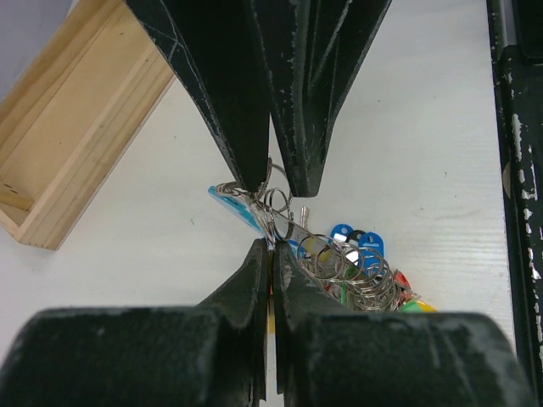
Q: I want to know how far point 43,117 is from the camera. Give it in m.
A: 0.536 meters
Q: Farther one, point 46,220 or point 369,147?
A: Point 46,220
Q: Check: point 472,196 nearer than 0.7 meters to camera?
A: Yes
